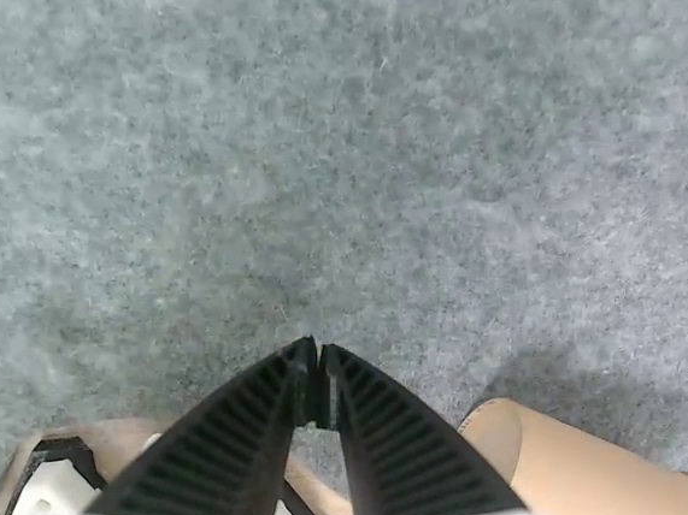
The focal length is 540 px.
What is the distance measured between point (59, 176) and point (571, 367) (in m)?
0.193

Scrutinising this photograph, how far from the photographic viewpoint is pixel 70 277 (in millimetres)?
181

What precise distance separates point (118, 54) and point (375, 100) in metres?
0.080

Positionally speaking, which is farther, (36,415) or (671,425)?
(671,425)

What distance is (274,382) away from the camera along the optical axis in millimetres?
115

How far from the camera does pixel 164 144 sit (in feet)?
0.574

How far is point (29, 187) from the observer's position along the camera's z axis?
0.173m

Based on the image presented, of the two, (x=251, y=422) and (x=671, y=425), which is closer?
(x=251, y=422)

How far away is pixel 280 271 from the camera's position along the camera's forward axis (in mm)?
188

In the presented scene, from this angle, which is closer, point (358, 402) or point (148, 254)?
point (358, 402)

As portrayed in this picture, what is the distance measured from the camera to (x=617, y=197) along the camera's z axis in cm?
19.6

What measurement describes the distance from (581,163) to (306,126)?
98 millimetres

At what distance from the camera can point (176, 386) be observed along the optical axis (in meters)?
0.192

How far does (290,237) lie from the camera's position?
186mm

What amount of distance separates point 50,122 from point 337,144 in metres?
0.088

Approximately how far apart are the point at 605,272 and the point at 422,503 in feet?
0.491

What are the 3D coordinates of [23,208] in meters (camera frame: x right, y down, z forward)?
(-0.100, -0.015, 0.174)

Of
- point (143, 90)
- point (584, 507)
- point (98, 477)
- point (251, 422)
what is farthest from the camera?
point (98, 477)

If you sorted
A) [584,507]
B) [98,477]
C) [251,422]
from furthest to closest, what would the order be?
1. [98,477]
2. [584,507]
3. [251,422]

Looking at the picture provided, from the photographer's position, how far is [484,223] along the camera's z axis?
192 mm

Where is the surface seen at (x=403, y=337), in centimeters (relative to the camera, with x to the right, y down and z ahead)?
(2.2, 3.0, 19.8)

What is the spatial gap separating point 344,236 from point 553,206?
0.251 ft

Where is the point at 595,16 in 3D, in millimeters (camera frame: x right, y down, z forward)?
(84, -81, 181)
